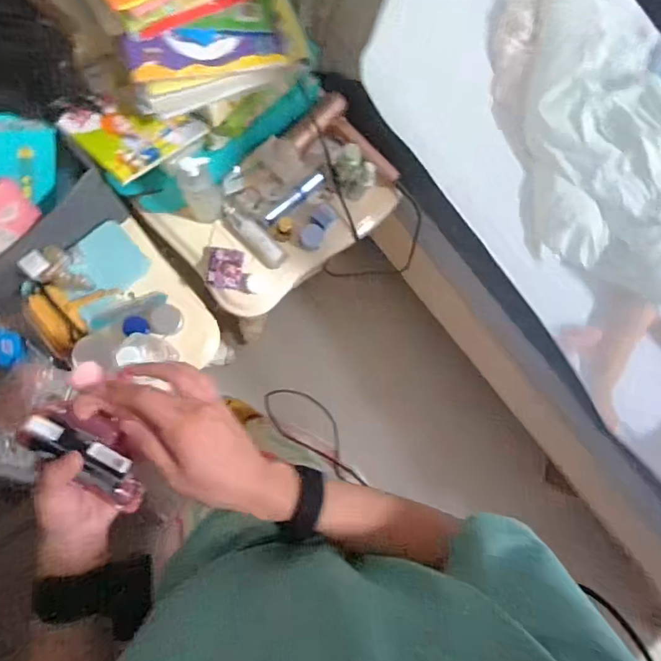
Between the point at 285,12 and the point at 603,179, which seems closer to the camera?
the point at 285,12

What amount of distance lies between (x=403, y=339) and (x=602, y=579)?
0.852 m

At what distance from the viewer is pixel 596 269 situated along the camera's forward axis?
3.043 ft

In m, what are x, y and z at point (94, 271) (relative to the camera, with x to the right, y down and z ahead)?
(-0.380, -0.095, 0.779)

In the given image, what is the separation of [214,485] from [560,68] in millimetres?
913

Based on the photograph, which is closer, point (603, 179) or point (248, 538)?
point (248, 538)

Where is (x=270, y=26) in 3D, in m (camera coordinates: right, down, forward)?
(-0.083, -0.416, 0.666)

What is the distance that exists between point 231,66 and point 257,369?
3.447 feet

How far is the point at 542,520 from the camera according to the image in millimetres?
1403

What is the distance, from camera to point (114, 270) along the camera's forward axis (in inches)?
31.56

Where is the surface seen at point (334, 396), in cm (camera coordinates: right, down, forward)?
(1.2, 21.9, 161.5)

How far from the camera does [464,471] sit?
1.519 metres

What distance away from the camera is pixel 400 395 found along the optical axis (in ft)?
5.048

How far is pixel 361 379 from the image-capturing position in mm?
1571

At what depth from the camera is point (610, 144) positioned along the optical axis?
86.7 cm

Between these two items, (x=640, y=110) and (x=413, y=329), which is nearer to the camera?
(x=640, y=110)

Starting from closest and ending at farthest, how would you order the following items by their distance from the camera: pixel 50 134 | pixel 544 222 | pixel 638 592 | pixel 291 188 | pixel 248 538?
pixel 248 538, pixel 50 134, pixel 291 188, pixel 544 222, pixel 638 592

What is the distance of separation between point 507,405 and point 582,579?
1.864 feet

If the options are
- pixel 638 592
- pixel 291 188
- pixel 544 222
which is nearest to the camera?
pixel 291 188

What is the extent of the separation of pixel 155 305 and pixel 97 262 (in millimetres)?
112

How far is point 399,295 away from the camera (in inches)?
55.80

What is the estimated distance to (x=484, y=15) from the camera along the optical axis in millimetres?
982

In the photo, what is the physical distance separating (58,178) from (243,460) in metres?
0.540
